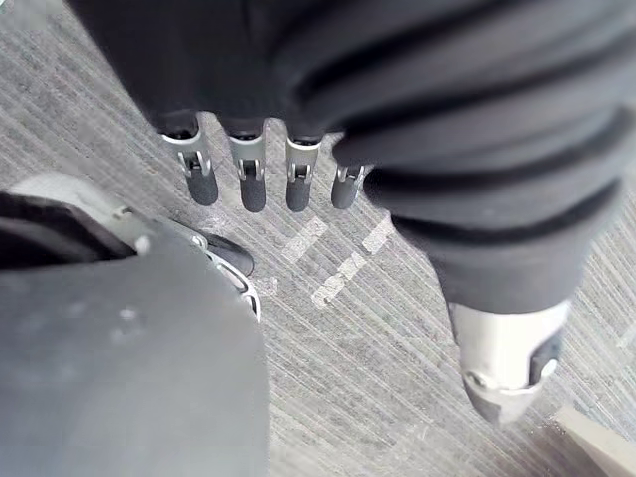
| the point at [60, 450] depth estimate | 8.0cm |
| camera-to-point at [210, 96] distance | 7.7cm |
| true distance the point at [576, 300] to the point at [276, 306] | 78.2cm |
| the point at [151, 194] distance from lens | 60.0cm |
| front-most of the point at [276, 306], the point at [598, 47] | The point at [598, 47] |
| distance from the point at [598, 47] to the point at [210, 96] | 7.6cm |
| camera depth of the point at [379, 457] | 76.2cm |
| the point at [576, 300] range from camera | 77.4cm |
